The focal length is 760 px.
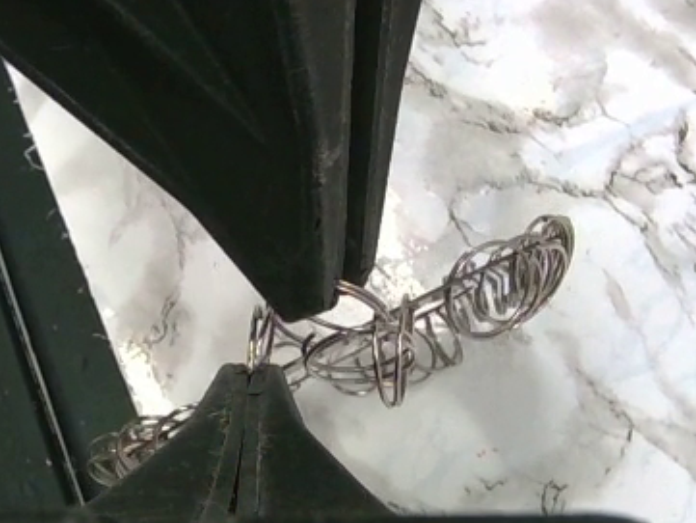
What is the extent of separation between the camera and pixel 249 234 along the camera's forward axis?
0.411 feet

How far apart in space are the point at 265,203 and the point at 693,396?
0.688 ft

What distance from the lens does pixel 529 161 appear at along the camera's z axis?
1.030 ft

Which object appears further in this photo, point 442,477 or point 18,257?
point 18,257

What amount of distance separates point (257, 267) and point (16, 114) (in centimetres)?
28.2

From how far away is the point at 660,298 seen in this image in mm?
286

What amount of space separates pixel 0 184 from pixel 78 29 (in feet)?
0.84

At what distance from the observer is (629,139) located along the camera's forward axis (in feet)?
1.02

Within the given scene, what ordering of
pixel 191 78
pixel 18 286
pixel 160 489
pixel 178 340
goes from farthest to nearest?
pixel 18 286
pixel 178 340
pixel 191 78
pixel 160 489

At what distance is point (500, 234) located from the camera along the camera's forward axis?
0.994 feet

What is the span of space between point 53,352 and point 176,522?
25.8cm

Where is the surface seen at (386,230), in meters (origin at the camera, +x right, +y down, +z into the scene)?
(0.015, -0.012, 0.309)

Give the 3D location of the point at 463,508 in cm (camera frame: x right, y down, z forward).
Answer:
(4.0, 8.6, 26.5)

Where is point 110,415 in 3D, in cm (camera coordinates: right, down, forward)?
(-9.5, 6.2, 29.4)

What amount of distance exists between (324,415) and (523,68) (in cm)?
16.9

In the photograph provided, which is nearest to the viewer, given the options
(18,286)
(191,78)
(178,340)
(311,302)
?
(191,78)

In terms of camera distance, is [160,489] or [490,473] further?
[490,473]

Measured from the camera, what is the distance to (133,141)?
0.12 m

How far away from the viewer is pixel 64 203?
1.088 feet

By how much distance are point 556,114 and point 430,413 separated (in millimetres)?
135

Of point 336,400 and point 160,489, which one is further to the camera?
point 336,400

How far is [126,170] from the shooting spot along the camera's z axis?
335 mm

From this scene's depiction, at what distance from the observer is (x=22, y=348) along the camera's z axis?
0.31 metres
